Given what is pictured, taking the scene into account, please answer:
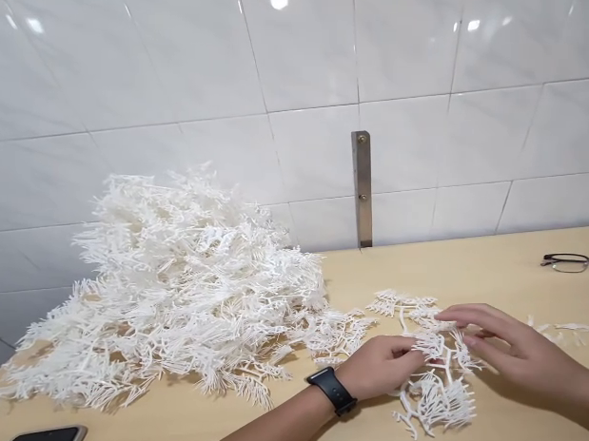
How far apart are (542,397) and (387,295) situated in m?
0.249

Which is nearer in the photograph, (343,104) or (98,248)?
(98,248)

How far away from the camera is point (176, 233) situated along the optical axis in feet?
1.262

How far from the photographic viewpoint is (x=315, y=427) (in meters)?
0.235

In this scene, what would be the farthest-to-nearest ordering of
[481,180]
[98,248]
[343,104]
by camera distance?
[481,180] > [343,104] > [98,248]

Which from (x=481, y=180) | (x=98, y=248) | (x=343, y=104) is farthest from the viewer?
(x=481, y=180)

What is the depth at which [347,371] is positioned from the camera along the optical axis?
27.2 centimetres

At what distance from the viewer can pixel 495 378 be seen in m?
0.250

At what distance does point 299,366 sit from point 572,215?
0.747 metres

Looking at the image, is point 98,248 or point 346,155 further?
point 346,155

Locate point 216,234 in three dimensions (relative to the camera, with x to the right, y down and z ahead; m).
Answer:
(-0.094, 0.026, 0.381)

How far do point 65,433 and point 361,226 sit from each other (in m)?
0.618

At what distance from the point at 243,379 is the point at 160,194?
1.129ft

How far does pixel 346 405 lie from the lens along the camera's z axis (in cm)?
24.7

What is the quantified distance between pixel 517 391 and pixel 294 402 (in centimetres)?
21.6

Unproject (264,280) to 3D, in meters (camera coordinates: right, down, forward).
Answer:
(-0.038, 0.103, 0.379)

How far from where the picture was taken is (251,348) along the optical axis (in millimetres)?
365

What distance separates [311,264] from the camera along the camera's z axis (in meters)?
0.432

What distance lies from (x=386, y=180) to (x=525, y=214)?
1.130 feet

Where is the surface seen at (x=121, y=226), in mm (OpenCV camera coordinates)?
(-218, 15, 411)

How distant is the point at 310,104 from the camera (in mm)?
549

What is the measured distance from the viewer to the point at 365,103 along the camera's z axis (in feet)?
1.800
